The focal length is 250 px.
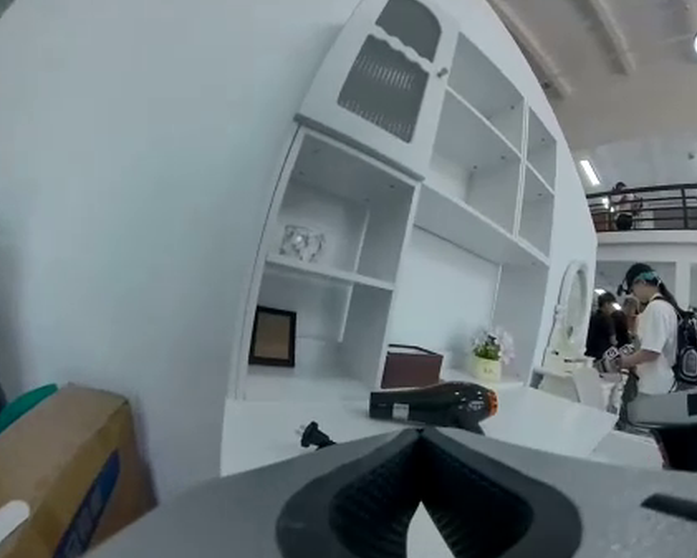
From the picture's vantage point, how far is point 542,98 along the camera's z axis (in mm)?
1280

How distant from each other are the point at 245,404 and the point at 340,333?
381 mm

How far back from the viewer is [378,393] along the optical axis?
0.424 m

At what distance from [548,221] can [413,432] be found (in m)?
1.123

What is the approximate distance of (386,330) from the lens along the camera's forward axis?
51.8 centimetres

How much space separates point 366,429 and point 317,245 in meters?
0.391

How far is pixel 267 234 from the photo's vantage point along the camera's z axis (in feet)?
1.423

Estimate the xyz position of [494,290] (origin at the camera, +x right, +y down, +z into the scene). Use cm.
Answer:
(65.7, 4.3, 101.0)

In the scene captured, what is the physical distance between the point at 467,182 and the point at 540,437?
94.4cm

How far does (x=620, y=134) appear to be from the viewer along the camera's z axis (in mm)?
2649

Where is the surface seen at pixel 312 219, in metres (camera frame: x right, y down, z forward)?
(-0.101, -0.162, 0.698)

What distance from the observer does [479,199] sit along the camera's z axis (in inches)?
33.97

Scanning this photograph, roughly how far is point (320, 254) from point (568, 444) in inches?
26.95

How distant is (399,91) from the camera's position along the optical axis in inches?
20.14

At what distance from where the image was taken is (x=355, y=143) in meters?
0.478

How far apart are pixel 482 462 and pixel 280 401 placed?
42.9cm

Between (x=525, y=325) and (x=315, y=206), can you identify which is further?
(x=525, y=325)

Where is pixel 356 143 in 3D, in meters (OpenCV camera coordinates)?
(0.007, -0.268, 0.477)

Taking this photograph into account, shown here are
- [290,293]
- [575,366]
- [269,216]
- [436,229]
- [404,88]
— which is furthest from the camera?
[575,366]

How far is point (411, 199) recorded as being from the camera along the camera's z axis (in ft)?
1.786

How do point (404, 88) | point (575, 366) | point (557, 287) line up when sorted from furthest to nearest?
point (557, 287) → point (575, 366) → point (404, 88)

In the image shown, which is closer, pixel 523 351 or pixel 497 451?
pixel 497 451
